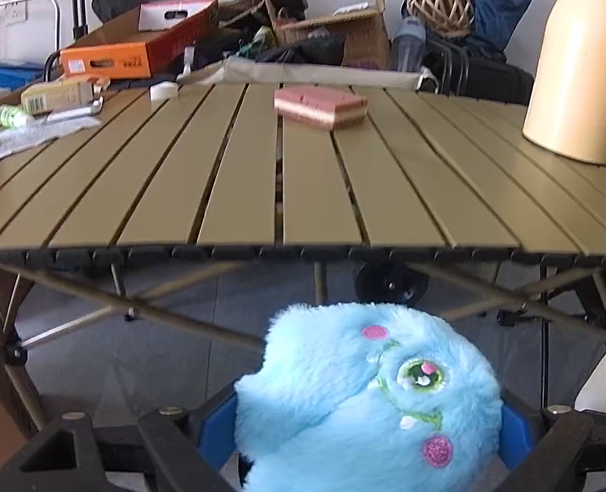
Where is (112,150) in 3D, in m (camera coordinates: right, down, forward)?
(-0.216, -0.108, 0.467)

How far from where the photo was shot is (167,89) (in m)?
0.663

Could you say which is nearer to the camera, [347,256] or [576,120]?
[347,256]

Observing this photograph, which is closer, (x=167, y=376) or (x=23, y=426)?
(x=23, y=426)

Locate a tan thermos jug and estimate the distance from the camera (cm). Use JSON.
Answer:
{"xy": [590, 49], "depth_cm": 43.9}

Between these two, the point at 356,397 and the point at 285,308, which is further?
the point at 285,308

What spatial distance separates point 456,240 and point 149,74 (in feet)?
2.279

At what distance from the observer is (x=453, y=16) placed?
1.043m

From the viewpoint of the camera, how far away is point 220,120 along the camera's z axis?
1.828ft

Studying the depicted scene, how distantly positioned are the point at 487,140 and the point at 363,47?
459 mm

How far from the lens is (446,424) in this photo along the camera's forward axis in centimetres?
10.5

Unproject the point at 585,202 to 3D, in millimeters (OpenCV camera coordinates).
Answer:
(288, -50, 396)

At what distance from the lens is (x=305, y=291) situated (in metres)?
1.069

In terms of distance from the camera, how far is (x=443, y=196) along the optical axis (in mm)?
381

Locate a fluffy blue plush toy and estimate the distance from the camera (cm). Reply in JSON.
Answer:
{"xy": [370, 412], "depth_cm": 11.0}

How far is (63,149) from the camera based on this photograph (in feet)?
1.582

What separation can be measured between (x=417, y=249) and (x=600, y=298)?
0.436 metres

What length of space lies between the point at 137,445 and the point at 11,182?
0.438 meters

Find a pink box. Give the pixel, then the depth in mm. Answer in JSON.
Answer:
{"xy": [319, 106], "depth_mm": 518}

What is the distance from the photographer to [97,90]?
2.250ft
